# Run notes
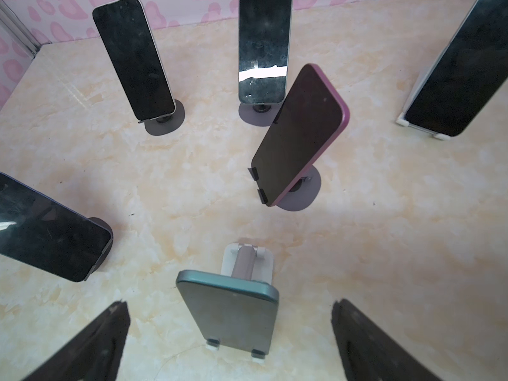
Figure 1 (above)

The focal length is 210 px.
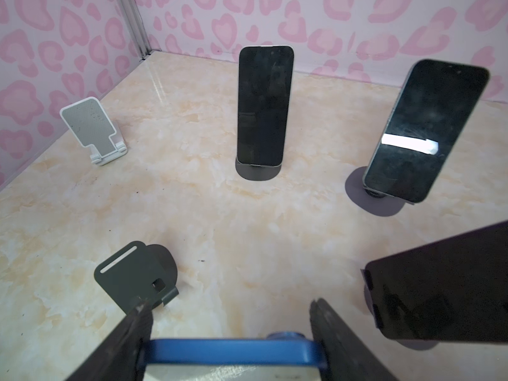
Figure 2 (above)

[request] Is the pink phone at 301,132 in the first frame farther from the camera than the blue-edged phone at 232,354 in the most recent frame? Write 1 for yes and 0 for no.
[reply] 1
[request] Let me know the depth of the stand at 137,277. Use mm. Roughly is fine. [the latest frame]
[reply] 243 mm.
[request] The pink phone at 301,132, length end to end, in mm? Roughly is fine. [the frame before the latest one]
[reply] 146 mm.
